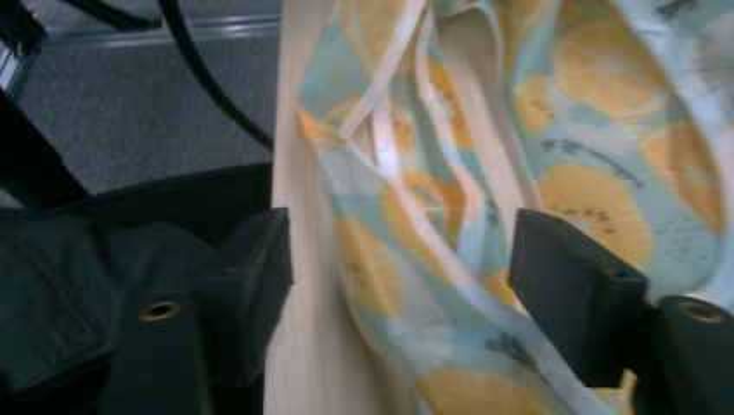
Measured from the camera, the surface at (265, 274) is 3.0 inches away.
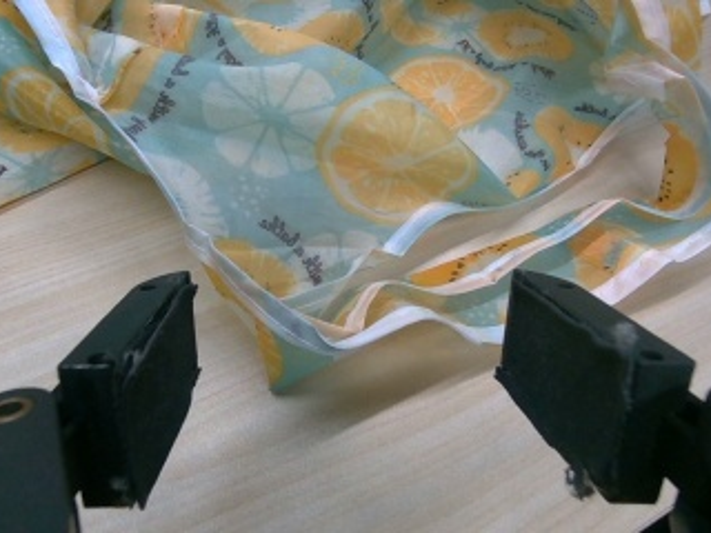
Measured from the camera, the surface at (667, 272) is 7.0 inches away.
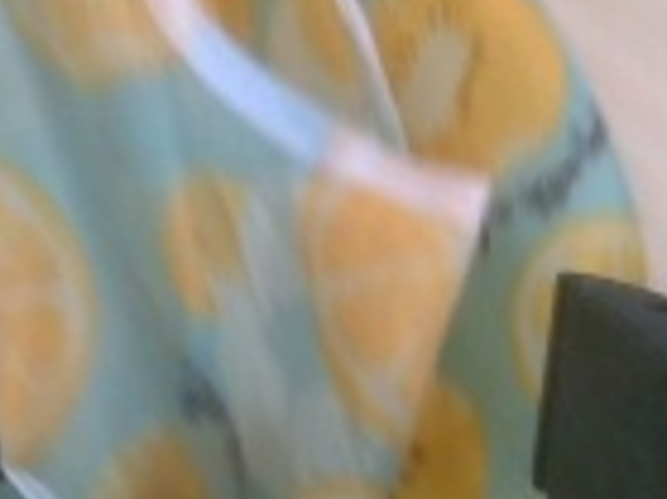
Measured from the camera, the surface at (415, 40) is 7.1 inches away.
